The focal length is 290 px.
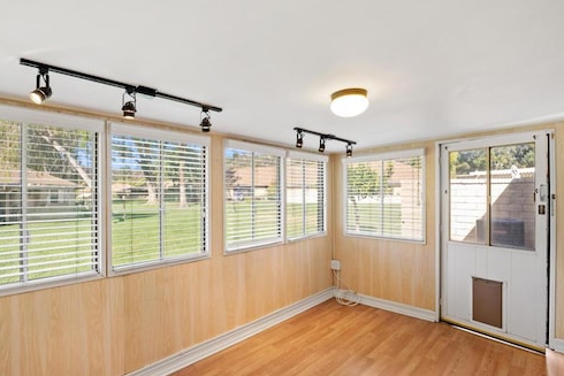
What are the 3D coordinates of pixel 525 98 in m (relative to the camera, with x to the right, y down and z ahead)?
(1.75, -0.65, 2.26)

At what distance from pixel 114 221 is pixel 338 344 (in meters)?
2.58

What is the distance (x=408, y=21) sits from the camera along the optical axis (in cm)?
121

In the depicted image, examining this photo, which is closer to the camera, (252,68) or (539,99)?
(252,68)

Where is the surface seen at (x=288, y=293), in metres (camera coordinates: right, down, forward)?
(0.06, 1.40, 3.89)

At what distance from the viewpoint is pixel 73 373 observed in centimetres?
207

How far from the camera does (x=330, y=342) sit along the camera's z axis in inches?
127

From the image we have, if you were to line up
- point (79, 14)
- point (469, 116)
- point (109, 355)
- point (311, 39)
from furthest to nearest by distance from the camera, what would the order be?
point (469, 116) > point (109, 355) > point (311, 39) > point (79, 14)

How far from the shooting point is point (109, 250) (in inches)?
90.8

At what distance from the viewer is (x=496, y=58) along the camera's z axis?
1.56 meters

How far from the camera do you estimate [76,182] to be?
2.16 metres

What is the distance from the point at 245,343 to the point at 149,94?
2709 millimetres

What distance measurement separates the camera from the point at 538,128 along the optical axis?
3.12 m

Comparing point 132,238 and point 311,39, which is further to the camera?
point 132,238

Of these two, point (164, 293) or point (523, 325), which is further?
point (523, 325)

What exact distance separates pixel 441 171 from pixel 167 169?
3.19 metres

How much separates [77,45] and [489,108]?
2.87m

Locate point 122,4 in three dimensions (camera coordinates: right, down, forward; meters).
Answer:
(-0.57, -0.66, 1.02)

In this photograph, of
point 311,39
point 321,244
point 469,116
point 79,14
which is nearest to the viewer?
point 79,14

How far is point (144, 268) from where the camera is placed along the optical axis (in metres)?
2.51

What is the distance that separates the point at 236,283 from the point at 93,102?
2255 mm

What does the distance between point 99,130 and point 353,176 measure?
341 cm

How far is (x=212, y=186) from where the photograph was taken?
3066 mm
